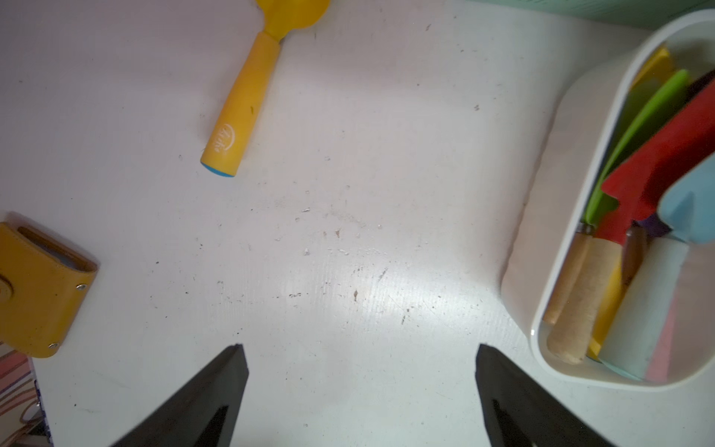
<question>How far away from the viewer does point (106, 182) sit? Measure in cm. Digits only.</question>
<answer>21.6</answer>
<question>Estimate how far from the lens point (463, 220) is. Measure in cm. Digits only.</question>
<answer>23.4</answer>
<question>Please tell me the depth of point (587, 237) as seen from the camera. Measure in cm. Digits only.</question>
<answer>20.2</answer>
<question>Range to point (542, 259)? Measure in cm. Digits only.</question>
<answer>19.1</answer>
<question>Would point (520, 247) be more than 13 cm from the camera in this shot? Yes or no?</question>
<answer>yes</answer>
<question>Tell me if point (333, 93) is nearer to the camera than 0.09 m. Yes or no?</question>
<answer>no</answer>
